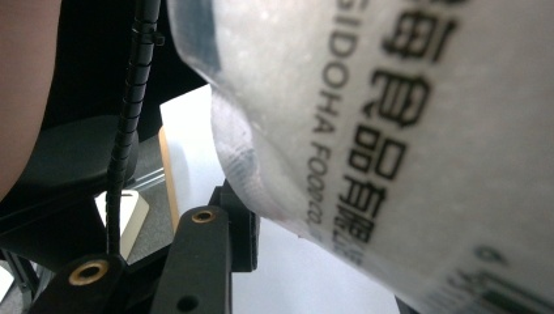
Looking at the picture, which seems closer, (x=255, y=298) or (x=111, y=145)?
(x=255, y=298)

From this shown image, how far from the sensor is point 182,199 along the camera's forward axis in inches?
10.57

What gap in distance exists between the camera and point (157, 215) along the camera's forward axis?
116.2cm

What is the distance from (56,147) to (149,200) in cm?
108.0

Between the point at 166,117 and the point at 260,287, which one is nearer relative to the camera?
the point at 260,287

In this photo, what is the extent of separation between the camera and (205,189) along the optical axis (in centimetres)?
26.9

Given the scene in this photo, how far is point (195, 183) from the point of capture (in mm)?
277

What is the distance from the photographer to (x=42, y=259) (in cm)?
22.3

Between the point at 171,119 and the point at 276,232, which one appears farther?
the point at 171,119

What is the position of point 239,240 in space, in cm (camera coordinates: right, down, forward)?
(-1.2, 2.8, 9.4)

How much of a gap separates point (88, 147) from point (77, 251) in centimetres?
8.8

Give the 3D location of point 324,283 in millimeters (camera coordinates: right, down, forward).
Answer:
(32, 85, 190)

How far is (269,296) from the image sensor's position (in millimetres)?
193

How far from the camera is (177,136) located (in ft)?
1.083

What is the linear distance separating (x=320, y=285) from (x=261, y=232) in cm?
6.1

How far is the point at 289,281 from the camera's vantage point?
0.643 ft

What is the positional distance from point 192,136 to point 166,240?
2.933 feet

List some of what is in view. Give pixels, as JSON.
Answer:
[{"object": "pouch", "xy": [407, 131]}]
